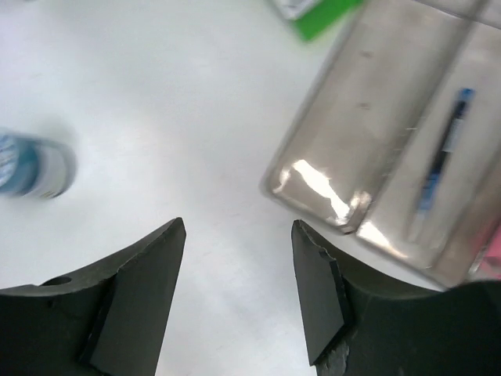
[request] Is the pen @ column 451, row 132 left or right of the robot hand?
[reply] right
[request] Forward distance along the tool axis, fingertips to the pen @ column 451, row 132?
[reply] roughly 133 millimetres
